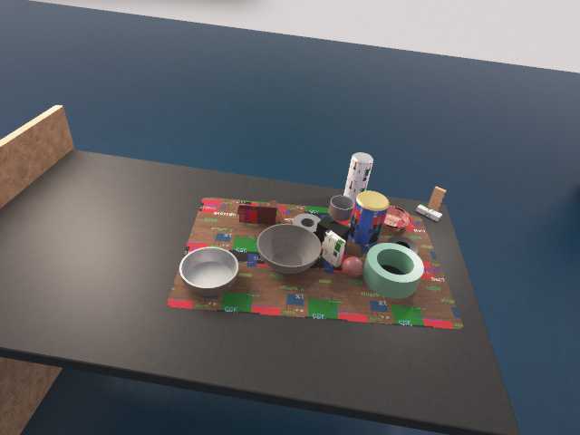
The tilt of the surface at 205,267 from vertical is 90°.
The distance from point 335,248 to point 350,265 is 4.7 cm.
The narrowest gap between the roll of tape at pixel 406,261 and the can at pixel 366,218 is 3.9 cm.
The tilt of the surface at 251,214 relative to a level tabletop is 90°.
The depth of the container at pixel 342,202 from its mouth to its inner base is 2.9 cm.
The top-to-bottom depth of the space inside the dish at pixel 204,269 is 3.0 cm.
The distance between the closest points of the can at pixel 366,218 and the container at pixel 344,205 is 2.9 cm.
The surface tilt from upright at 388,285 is 0°.
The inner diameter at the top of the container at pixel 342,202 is 5.6 cm.
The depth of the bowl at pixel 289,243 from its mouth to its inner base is 4.9 cm.
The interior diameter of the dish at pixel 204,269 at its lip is 10.5 cm.
